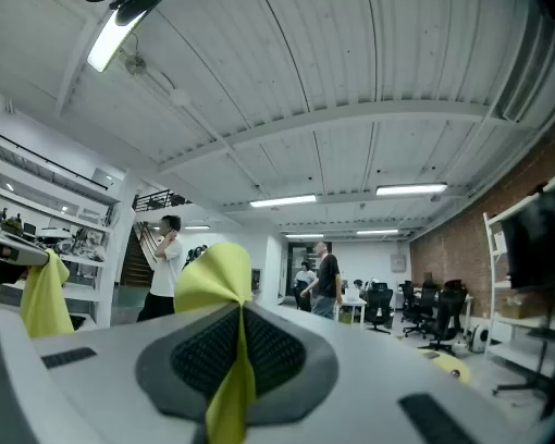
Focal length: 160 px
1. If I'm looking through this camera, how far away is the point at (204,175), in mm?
~2824 millimeters
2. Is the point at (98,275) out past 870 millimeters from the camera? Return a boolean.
true
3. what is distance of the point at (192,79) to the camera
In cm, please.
~116.3 centimeters
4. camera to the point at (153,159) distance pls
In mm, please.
~2239 millimeters
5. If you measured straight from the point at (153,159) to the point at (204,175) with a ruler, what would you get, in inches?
~37.9 inches
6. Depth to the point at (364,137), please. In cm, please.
~193.9 centimeters
